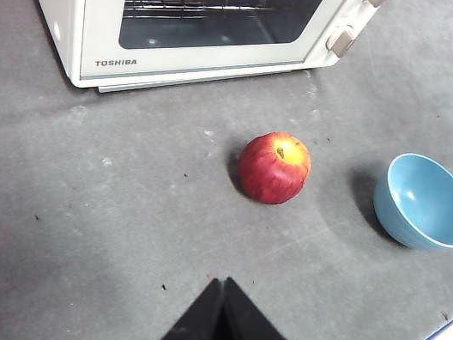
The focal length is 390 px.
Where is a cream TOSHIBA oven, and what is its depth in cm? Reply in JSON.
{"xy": [123, 39], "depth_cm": 35.9}
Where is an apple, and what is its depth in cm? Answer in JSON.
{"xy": [274, 160], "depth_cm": 38.6}
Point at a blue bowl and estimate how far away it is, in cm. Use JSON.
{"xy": [421, 204], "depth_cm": 50.0}
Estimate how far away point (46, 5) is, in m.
0.394
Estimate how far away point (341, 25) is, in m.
0.481
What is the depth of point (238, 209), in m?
0.418
